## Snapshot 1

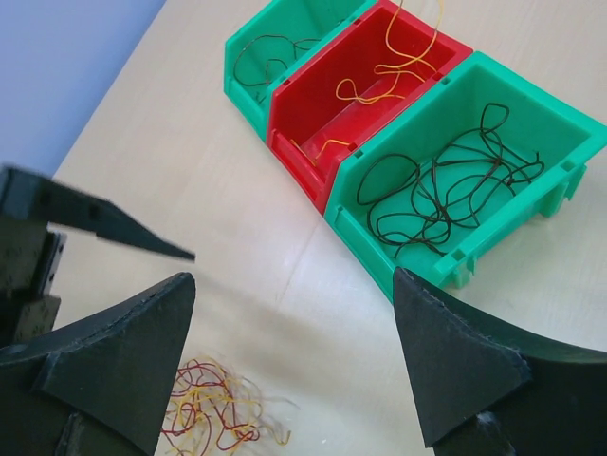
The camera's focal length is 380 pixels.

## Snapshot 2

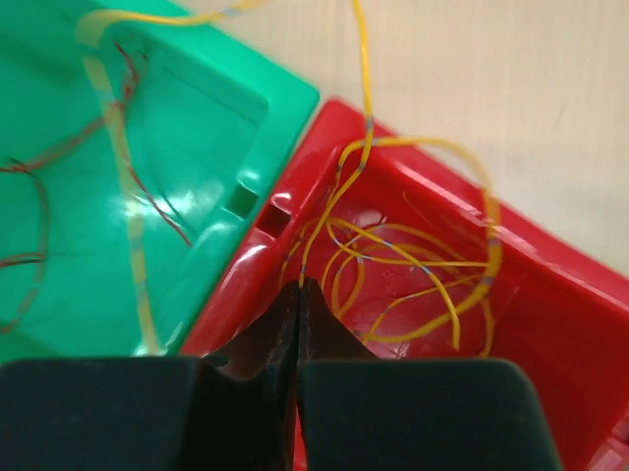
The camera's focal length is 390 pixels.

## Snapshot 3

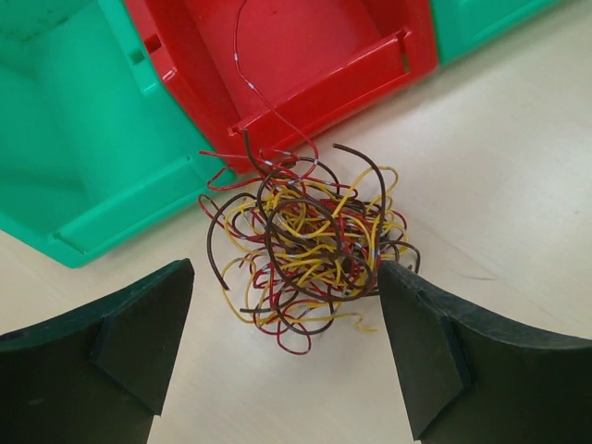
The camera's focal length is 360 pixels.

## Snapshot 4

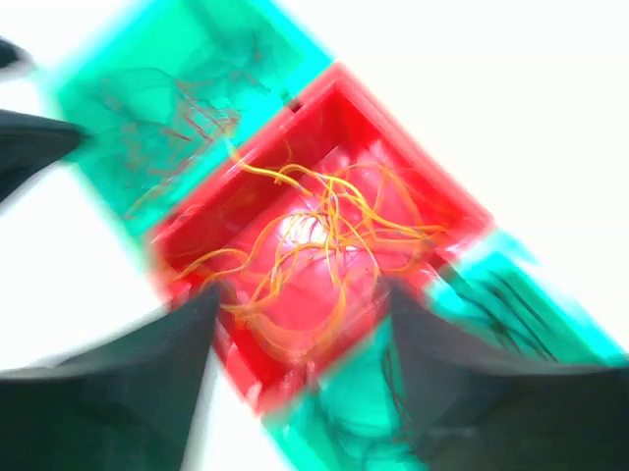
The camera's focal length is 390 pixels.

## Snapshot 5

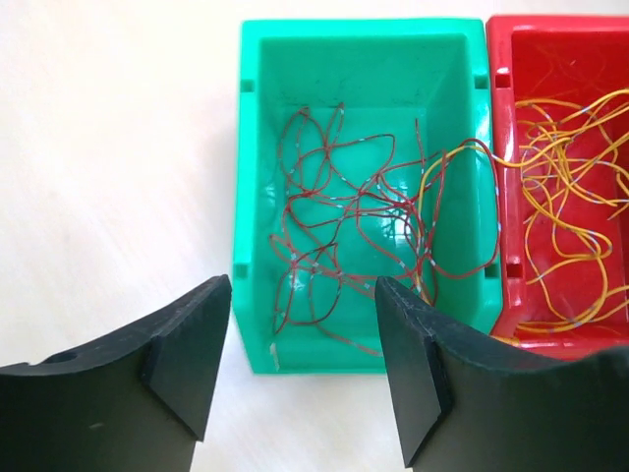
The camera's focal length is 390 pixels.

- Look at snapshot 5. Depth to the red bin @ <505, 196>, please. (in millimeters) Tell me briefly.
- The depth of the red bin @ <505, 196> is 166 mm.
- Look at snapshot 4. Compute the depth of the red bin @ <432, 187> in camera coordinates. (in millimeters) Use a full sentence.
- The red bin @ <432, 187> lies at roughly 214 mm from the camera.
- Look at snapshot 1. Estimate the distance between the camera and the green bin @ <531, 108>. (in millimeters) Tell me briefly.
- The depth at the green bin @ <531, 108> is 266 mm.
